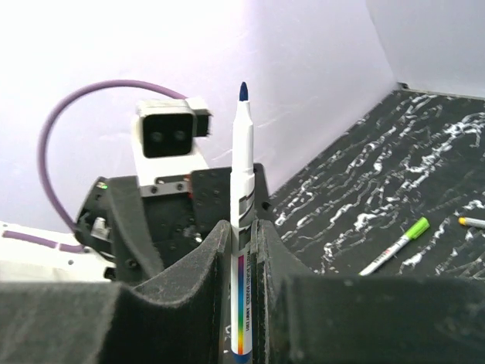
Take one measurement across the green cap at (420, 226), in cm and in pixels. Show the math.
Real span ~ 3.8 cm
Endpoints: (408, 237), (427, 220)
Span in pixels = sqrt((427 - 408)**2 + (237 - 220)**2) = 25 px
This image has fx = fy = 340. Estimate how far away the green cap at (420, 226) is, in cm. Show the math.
Distance = focal length * real span / span in pixels = 340 * 3.8 / 25 = 51.7 cm
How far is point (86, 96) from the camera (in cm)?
61.9
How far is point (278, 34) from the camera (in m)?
0.71
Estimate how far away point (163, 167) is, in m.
0.27
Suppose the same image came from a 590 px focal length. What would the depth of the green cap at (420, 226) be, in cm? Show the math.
Distance = focal length * real span / span in pixels = 590 * 3.8 / 25 = 89.7 cm
